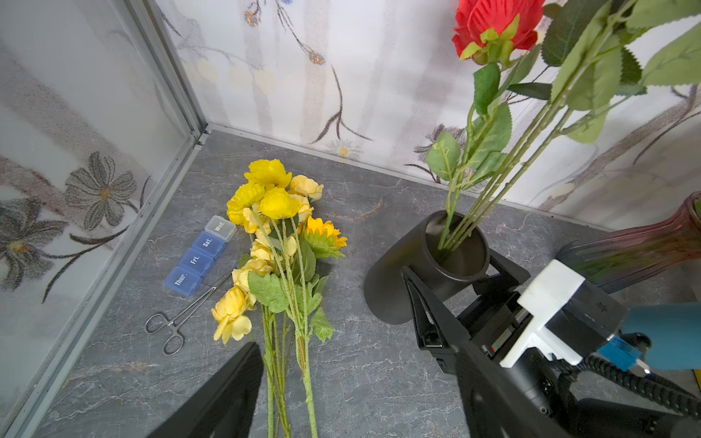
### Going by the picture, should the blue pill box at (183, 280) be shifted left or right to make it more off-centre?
Left

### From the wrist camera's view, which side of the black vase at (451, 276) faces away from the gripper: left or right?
Right

